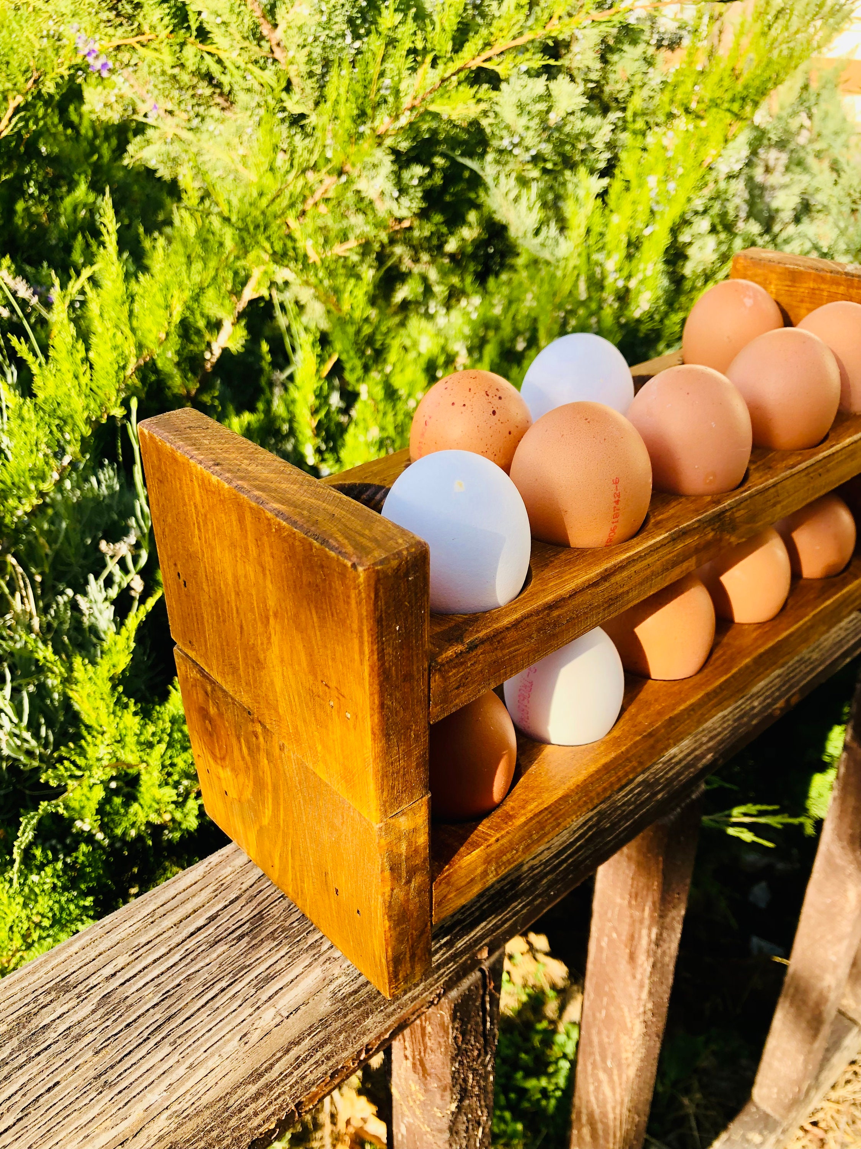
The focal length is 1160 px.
Guess how far the brown egg at (x=583, y=476) is from the lens. Answer in centimeters. Leave out the unit.

36.7

How wide is the brown egg at (x=583, y=476) where the fingers would close on it in centimeters? Leave out the unit.

4.3

How far is the brown egg at (x=583, y=476) from the egg at (x=464, y=529) in centimeters? Leave out the unit.

5.1

